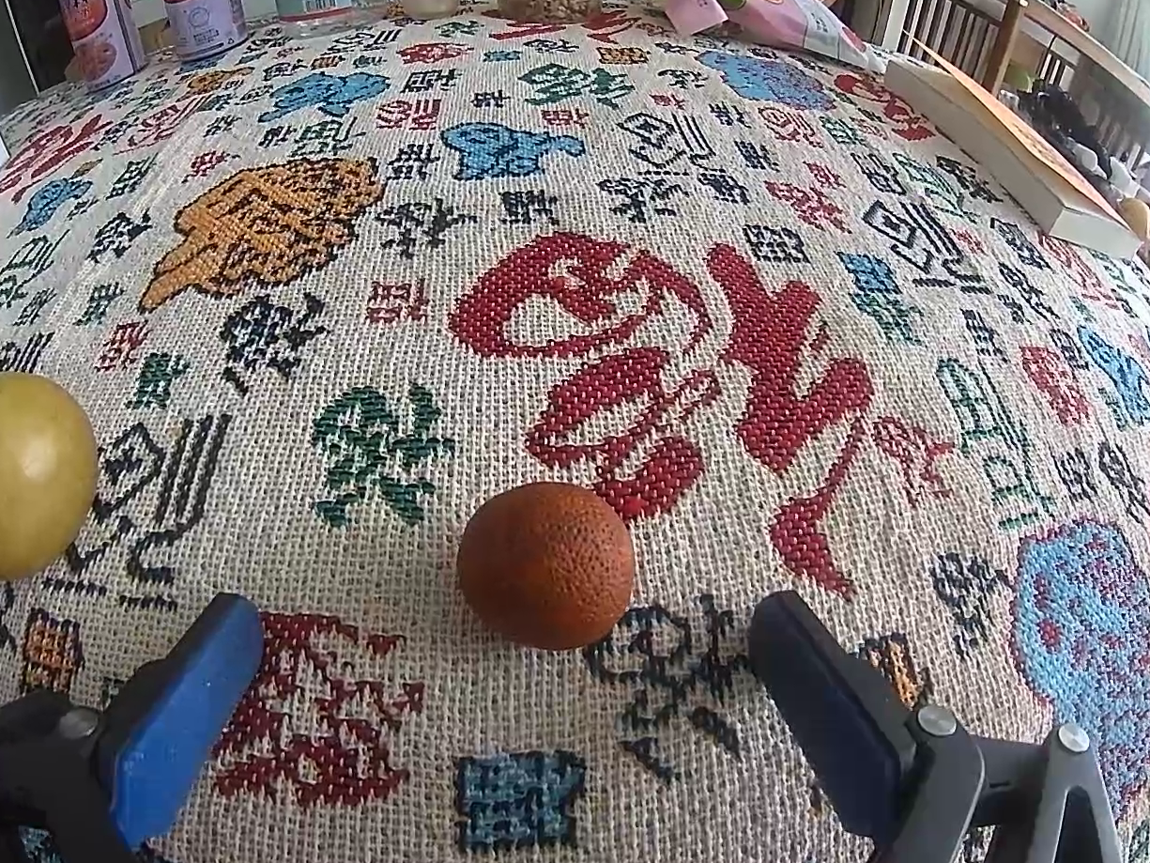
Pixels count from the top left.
If the yellow fruit at x=13, y=473 slides right in the image, does the sideways gap between it and the russet orange at x=546, y=565 get smaller? Return JSON.
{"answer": "yes"}

Scanning the photo from its right edge to its left, does the centre come before or after the yellow fruit at x=13, y=473? Return JSON.
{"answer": "before"}

